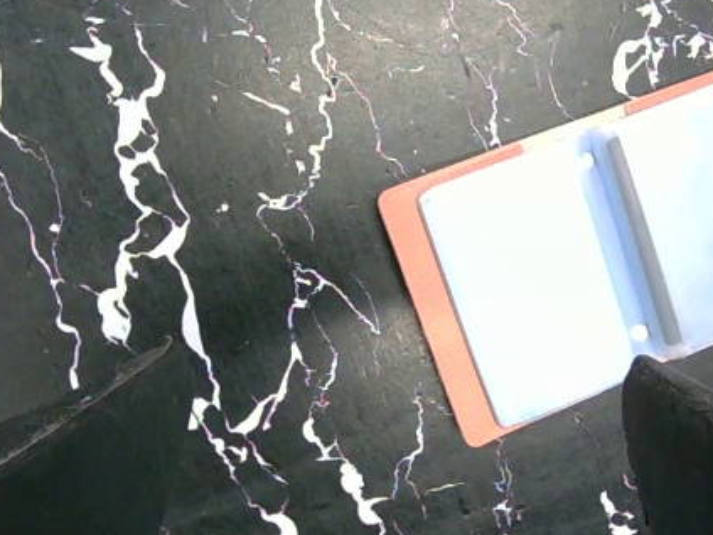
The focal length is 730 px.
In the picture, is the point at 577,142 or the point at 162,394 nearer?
the point at 162,394

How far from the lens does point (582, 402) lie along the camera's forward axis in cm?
29.0

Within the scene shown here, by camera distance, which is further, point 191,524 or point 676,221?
point 191,524

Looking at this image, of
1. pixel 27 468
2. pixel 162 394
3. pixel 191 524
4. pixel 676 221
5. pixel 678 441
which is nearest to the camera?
pixel 27 468

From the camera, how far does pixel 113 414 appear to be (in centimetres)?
11.6

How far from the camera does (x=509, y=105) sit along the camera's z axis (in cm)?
27.2

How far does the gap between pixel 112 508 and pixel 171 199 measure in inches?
6.78

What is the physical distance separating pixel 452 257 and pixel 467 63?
72 mm

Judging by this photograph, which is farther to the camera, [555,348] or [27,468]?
[555,348]

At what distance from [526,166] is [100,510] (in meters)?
0.20

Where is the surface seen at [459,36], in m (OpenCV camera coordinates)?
(0.038, -0.085, 0.268)

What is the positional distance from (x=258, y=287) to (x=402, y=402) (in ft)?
0.23

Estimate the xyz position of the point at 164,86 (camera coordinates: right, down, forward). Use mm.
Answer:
(-68, -64, 267)

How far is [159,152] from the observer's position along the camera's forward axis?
0.886 ft

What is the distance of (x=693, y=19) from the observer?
0.884 feet

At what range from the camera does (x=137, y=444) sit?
125mm

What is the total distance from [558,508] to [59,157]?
237 millimetres

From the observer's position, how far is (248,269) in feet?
0.91

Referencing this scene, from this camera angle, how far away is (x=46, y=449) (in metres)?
0.10

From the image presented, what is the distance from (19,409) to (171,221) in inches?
3.60

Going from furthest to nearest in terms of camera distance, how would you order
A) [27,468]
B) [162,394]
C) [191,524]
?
[191,524] → [162,394] → [27,468]

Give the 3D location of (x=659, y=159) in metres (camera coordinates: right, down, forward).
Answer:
(0.113, -0.040, 0.262)

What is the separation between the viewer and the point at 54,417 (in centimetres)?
10.8
